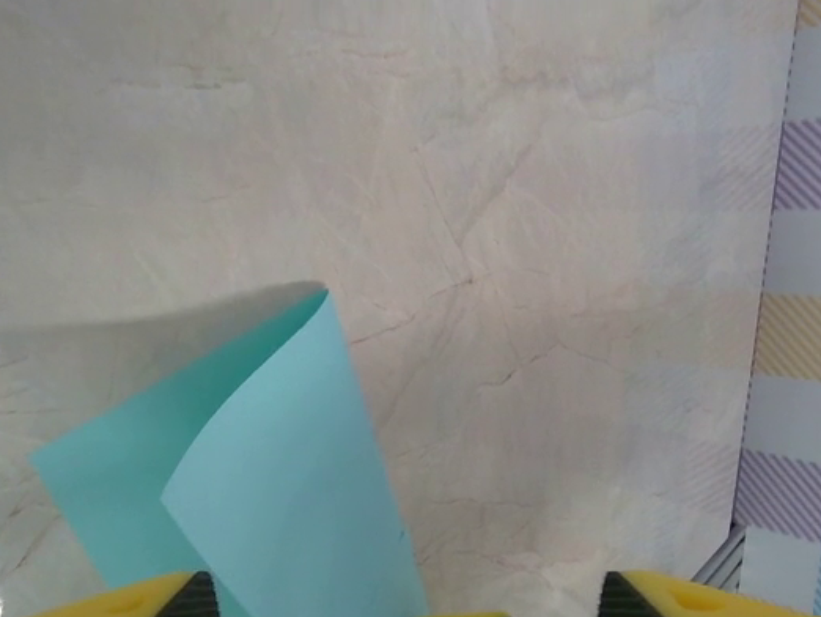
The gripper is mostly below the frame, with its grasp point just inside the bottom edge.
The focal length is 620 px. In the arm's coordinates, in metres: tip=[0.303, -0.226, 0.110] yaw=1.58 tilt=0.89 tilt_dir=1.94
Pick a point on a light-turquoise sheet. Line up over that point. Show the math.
Light-turquoise sheet: pixel (269, 507)
Going straight down, the gripper lands at: (121, 470)
Offset right in the image ≈ 0.042 m
Offset up in the image ≈ -0.022 m
Image right, in the arm's axes = (cos(yaw), sin(yaw)) = (cos(1.58), sin(1.58)) = (-0.009, 1.000)
Image up, in the arm's axes = (-sin(yaw), cos(yaw)) = (-1.000, -0.009)
Move = offset right × image right + offset up × image up = 0.042 × (-0.009, 1.000) + (-0.022) × (-1.000, -0.009) = (0.022, 0.042) m
New position = tip + move = (0.303, -0.226) + (0.022, 0.042) = (0.325, -0.184) m
Distance to move = √(0.022² + 0.042²) = 0.047 m
Lined up before the move (within 0.02 m)? 0.047 ≥ 0.02, so no
